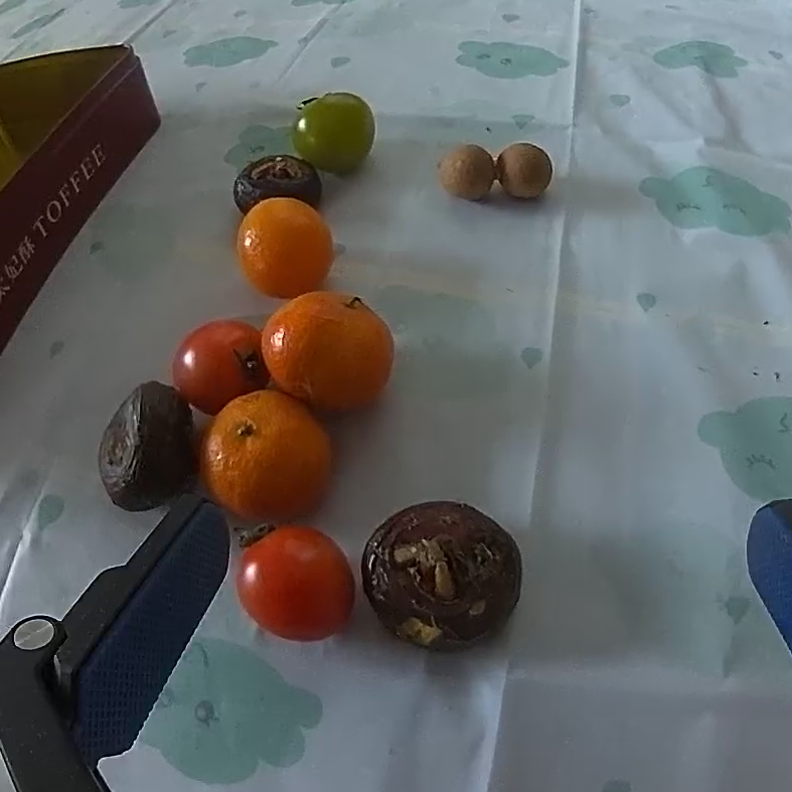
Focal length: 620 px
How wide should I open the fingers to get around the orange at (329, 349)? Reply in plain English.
It measures about 3.9 cm.

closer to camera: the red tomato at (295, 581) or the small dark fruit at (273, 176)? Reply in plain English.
Pretty sure it's the red tomato.

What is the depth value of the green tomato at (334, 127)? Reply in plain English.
The depth is 24.6 cm.

